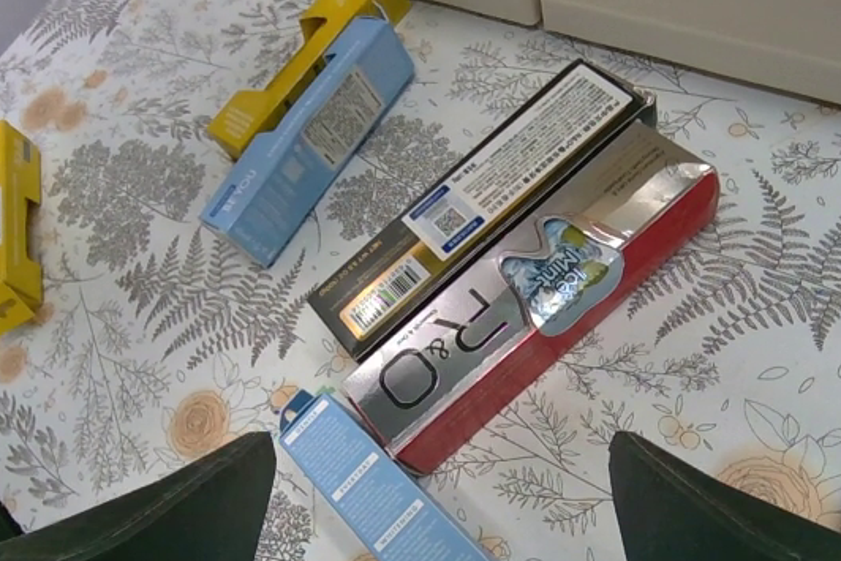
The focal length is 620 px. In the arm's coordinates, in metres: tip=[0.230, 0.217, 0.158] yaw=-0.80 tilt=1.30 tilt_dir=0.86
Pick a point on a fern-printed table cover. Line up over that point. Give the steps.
Fern-printed table cover: at (780, 356)
Where the gripper would land: (544, 535)
Offset right in the image ≈ 0.108 m
Offset up in the image ≈ 0.069 m
Image right, in the arm's axes = (cos(yaw), sin(yaw)) = (cos(-0.80), sin(-0.80)) = (0.697, -0.717)
Image up, in the arm's axes = (-sin(yaw), cos(yaw)) = (0.717, 0.697)
Move = offset right · image right + offset up · image up = 0.108 · (0.697, -0.717) + 0.069 · (0.717, 0.697) = (0.125, -0.029) m
Goal = tip + move = (0.230, 0.217) + (0.125, -0.029) = (0.355, 0.188) m
Distance to move = √(0.125² + (-0.029)²) = 0.128 m
Already lined up (within 0.02 m)? 0.128 ≥ 0.02, so no
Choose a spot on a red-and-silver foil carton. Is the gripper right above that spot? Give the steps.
Red-and-silver foil carton: at (478, 345)
Where the gripper would land: (544, 535)
Offset right in the image ≈ -0.017 m
Offset up in the image ≈ 0.075 m
Image right, in the arm's axes = (cos(yaw), sin(yaw)) = (cos(-0.80), sin(-0.80)) = (0.697, -0.717)
Image up, in the arm's axes = (-sin(yaw), cos(yaw)) = (0.717, 0.697)
Move = offset right · image right + offset up · image up = -0.017 · (0.697, -0.717) + 0.075 · (0.717, 0.697) = (0.042, 0.064) m
Goal = tip + move = (0.230, 0.217) + (0.042, 0.064) = (0.272, 0.281) m
Distance to move = √(0.042² + 0.064²) = 0.077 m
Lined up (within 0.02 m)? 0.077 ≥ 0.02, so no
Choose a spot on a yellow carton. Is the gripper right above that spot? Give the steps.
Yellow carton: at (3, 289)
Where the gripper would land: (544, 535)
Offset right in the image ≈ -0.340 m
Offset up in the image ≈ 0.168 m
Image right, in the arm's axes = (cos(yaw), sin(yaw)) = (cos(-0.80), sin(-0.80)) = (0.697, -0.717)
Image up, in the arm's axes = (-sin(yaw), cos(yaw)) = (0.717, 0.697)
Move = offset right · image right + offset up · image up = -0.340 · (0.697, -0.717) + 0.168 · (0.717, 0.697) = (-0.117, 0.361) m
Goal = tip + move = (0.230, 0.217) + (-0.117, 0.361) = (0.113, 0.578) m
Distance to move = √((-0.117)² + 0.361²) = 0.379 m
Lined up (within 0.02 m)? 0.379 ≥ 0.02, so no
